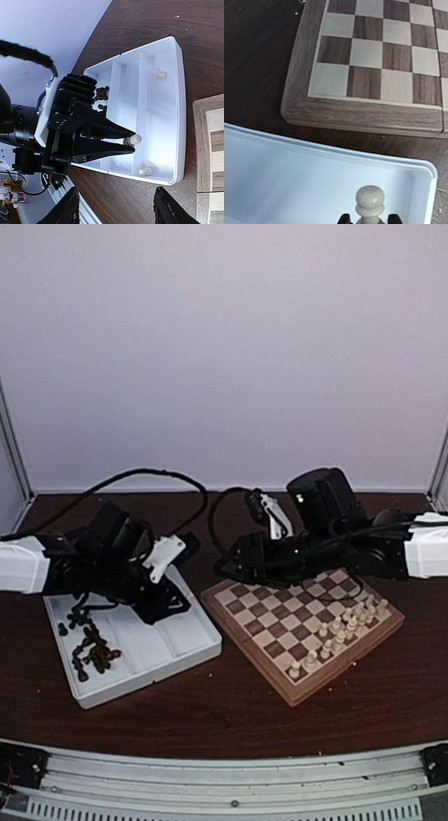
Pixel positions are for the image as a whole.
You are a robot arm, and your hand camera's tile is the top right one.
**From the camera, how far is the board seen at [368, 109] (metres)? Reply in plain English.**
Maybe 0.186 meters.

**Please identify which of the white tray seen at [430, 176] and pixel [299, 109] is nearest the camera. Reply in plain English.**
Looks like the white tray seen at [430, 176].

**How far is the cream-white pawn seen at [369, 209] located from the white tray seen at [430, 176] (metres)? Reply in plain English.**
Roughly 0.099 meters in a straight line.

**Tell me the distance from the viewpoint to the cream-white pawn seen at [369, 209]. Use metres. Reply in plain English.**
Depth: 0.079 meters.

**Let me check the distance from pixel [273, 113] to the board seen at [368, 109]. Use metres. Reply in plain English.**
Just about 0.091 meters.

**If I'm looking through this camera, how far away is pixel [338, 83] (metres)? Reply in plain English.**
Approximately 0.193 meters.

